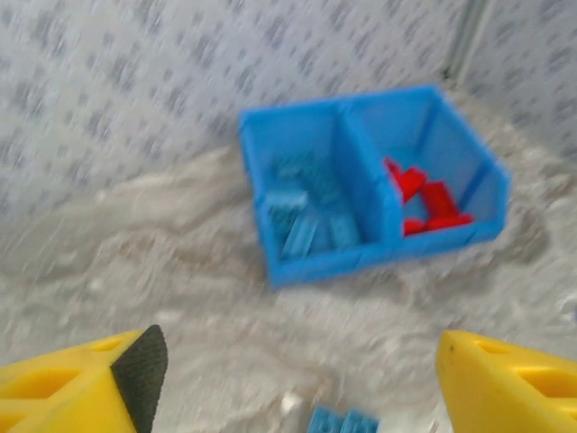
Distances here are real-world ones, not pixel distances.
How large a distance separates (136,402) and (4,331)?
0.475 metres

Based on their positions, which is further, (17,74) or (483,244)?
(483,244)

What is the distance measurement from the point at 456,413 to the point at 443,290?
40.5 centimetres

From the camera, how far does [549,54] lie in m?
0.623

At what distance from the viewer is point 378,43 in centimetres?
65.6

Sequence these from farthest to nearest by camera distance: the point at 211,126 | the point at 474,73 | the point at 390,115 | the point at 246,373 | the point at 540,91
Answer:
the point at 474,73
the point at 540,91
the point at 211,126
the point at 390,115
the point at 246,373

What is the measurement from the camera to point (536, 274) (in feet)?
1.532

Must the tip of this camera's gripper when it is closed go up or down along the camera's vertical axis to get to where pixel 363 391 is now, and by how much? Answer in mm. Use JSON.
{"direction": "down", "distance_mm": 155}

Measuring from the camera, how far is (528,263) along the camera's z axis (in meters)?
0.478

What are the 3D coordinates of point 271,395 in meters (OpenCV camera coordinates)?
(-0.023, 0.193, 0.381)

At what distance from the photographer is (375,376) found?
39.2 cm

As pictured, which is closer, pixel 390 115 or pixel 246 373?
pixel 246 373

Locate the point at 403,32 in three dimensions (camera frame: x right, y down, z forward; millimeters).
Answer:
(210, -351, 665)

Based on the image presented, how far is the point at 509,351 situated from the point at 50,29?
0.521 meters

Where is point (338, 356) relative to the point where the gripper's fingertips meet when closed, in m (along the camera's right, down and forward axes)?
(0.051, 0.126, 0.313)

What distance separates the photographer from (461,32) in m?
0.728

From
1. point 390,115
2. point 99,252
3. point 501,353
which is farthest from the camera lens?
point 390,115

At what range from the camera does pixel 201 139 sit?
23.96 inches

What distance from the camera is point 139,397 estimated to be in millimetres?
82

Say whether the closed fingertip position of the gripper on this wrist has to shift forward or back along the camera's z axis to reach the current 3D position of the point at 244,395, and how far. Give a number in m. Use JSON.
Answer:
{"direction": "forward", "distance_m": 0.289}

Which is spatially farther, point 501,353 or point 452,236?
point 452,236

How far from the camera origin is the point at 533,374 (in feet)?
0.221

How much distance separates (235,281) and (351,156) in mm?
229

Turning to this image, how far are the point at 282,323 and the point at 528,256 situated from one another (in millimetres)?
351

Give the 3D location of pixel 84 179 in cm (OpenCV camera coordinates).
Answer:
(-32.7, -6.0, 55.0)

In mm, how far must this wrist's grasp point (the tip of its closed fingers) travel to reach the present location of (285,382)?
331

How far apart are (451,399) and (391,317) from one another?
36.6 cm
